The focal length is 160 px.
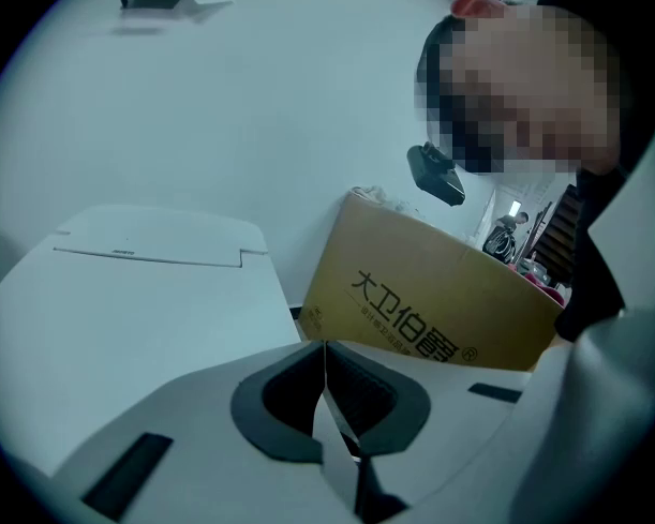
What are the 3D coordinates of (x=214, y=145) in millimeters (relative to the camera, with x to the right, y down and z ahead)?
(-275, -286, 296)

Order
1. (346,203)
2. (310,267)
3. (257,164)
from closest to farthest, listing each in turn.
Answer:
(257,164), (346,203), (310,267)

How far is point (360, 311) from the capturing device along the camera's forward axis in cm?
47.9

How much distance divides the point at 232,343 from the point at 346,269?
447mm

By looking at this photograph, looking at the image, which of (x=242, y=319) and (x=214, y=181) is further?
(x=214, y=181)

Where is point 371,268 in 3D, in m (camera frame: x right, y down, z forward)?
(0.128, 0.019, 0.462)

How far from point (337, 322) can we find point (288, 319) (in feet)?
1.393

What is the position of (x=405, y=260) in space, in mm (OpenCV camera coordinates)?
(195, -3, 381)

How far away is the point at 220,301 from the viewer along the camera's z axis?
0.151 metres

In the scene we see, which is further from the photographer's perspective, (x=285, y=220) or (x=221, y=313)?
(x=285, y=220)

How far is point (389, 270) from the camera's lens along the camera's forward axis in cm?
41.4

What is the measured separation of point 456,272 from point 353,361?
0.335m

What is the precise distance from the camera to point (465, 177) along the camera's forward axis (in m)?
1.127

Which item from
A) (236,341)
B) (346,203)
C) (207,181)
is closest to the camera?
(236,341)

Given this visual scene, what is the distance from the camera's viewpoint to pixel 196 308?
131 mm

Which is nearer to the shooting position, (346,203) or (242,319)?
(242,319)

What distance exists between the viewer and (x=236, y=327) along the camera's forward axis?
0.137m

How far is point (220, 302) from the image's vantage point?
15.0cm

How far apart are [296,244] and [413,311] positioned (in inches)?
17.09

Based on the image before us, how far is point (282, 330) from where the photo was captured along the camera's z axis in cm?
15.8

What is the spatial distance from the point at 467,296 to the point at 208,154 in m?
0.665

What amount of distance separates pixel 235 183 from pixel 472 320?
64.0cm

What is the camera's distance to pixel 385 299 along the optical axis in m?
0.416
